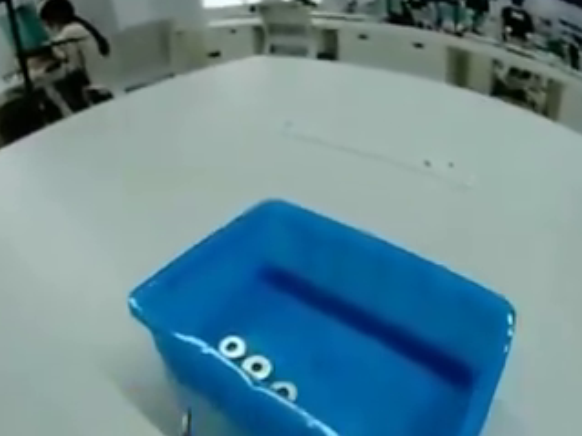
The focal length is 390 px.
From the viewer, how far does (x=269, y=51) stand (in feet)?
9.65

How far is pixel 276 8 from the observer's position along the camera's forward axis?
2704 millimetres

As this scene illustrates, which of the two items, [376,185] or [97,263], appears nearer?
[97,263]

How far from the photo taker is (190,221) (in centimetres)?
33.0

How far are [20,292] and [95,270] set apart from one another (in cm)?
6.7

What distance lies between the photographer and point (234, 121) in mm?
560

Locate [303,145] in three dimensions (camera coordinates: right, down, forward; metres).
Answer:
(0.018, -0.091, 0.478)

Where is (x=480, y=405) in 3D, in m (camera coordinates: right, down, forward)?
(0.082, 0.068, 0.131)

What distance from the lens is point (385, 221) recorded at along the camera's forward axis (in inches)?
13.11

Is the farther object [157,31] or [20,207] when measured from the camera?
[157,31]

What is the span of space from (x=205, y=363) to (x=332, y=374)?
0.254ft

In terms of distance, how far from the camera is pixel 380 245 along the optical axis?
0.706 ft

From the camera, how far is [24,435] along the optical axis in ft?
0.49

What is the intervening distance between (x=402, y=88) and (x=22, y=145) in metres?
0.76

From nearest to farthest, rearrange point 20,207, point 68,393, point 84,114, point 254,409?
point 254,409 → point 68,393 → point 20,207 → point 84,114

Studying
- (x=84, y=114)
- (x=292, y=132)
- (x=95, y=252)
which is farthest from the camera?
(x=84, y=114)

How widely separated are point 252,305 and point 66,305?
5.35 inches

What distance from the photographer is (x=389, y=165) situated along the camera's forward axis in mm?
435

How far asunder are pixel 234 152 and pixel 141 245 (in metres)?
0.20

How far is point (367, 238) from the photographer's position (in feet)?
0.72

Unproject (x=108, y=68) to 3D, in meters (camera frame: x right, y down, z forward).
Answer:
(-0.935, -0.875, 1.863)

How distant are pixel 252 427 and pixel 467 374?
0.413 feet

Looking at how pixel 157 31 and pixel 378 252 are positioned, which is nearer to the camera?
pixel 378 252
